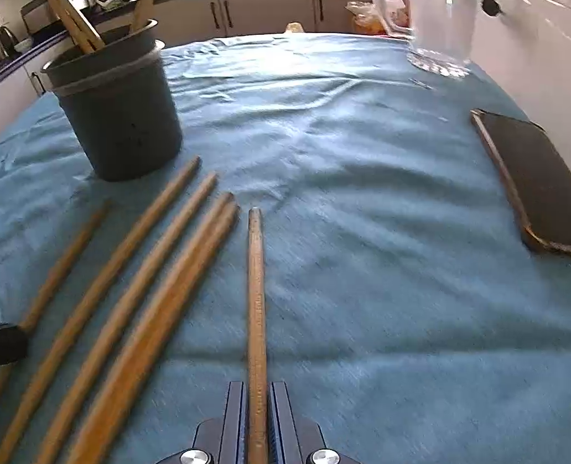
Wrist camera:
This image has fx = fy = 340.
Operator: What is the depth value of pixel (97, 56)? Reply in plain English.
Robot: In camera coordinates, pixel (97, 56) has a depth of 15.7 centimetres.
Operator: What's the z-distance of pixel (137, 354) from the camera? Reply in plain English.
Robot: The camera sees pixel (137, 354) at a depth of 12.8 centimetres.
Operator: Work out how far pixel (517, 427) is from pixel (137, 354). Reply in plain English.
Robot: distance from pixel (517, 427) to pixel (137, 354) is roughly 16.6 centimetres
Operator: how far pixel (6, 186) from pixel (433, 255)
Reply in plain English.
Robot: The segment joining pixel (6, 186) and pixel (433, 255) has a length of 37.5 centimetres.
